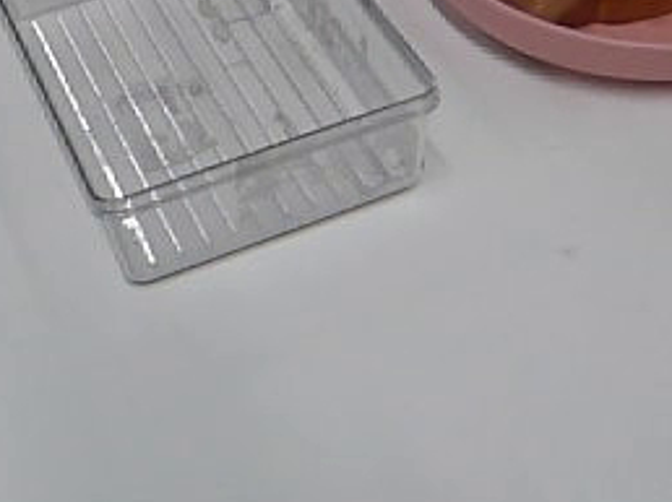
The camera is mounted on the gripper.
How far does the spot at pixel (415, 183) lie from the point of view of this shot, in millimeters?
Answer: around 498 mm
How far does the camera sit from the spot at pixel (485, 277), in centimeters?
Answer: around 46.5 cm
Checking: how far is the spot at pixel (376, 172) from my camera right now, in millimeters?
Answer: around 485 mm
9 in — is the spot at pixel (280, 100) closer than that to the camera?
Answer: no
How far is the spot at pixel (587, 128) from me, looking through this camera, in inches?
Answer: around 20.3 in
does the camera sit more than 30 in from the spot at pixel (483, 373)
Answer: no
